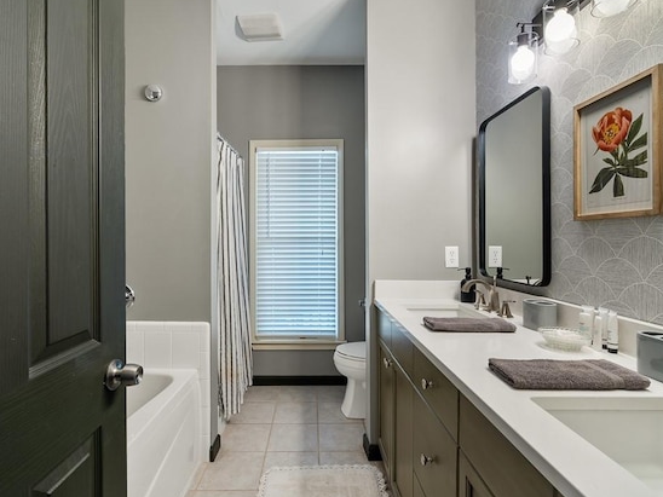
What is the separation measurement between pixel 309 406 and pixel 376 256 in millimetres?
1350

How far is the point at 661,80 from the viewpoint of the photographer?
3.47 ft

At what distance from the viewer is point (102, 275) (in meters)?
0.78

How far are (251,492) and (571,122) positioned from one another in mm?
2155

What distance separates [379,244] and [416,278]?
29 cm

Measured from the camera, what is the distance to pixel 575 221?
1.42m

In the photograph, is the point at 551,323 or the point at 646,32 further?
the point at 551,323

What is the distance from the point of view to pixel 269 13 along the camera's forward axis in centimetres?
233

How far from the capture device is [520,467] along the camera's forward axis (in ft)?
2.12

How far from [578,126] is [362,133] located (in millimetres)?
1908

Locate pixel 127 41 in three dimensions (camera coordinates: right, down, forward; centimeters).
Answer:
(-120, -122, 204)

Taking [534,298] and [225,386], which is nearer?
[534,298]

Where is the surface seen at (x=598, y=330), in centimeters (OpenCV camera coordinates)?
(84, 26, 120)

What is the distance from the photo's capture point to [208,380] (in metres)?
2.04

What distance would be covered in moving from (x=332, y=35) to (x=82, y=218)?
2.47 meters

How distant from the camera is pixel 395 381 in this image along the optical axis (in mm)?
1659

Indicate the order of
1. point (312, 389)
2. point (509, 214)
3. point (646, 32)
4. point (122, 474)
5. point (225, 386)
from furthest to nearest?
point (312, 389) > point (225, 386) > point (509, 214) > point (646, 32) > point (122, 474)

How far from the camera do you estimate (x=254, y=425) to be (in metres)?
2.41

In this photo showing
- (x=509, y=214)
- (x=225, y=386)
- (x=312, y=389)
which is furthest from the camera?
(x=312, y=389)

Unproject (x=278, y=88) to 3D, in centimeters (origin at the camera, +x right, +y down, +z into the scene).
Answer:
(-46, -137, 305)

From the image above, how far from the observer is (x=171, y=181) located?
2052 millimetres

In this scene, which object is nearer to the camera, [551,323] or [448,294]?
[551,323]

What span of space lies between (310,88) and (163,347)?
2.32m
